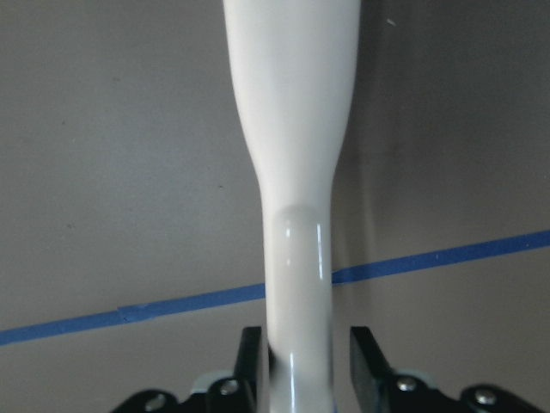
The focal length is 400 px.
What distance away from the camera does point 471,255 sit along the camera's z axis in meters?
0.208

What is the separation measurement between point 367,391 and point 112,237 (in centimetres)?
13.7

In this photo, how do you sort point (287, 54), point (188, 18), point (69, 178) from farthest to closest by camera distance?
point (69, 178), point (188, 18), point (287, 54)

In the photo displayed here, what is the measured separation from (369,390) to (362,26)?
136mm

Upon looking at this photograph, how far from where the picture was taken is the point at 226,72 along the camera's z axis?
16.6 cm

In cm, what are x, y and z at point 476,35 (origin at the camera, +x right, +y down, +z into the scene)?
(8.1, -6.9, 16.2)

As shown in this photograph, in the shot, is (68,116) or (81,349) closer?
(68,116)

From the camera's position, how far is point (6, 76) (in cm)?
16.3

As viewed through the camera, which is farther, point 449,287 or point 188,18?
point 449,287

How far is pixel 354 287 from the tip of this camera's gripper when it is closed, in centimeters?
6.4

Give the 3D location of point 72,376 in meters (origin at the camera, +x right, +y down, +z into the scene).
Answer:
(-0.124, 0.103, 0.236)

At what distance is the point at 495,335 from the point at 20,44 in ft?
0.919

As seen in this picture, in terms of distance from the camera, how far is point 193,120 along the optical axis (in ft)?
0.570

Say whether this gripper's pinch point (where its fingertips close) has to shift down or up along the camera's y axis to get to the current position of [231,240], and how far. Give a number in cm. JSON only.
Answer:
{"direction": "up", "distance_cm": 4.2}

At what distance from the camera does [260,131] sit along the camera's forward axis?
0.142m

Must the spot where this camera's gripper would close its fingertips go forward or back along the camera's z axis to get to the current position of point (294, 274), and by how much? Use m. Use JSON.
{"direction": "back", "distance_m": 0.021}

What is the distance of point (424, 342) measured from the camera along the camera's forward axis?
23.2 cm

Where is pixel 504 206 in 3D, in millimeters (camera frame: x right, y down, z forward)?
(111, 2, 197)

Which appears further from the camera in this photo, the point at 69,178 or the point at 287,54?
the point at 69,178

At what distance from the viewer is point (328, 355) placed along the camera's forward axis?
144 mm

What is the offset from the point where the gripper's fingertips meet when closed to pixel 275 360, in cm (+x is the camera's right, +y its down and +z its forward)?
(-1.2, -0.3, -1.6)

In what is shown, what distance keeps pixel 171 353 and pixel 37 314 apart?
0.076 m

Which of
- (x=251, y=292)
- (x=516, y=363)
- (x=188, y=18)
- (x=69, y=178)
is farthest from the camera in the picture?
(x=516, y=363)

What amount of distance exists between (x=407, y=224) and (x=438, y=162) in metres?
0.035

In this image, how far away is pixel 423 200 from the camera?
7.62 inches

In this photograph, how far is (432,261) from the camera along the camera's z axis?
0.209 meters

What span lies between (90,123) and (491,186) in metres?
0.187
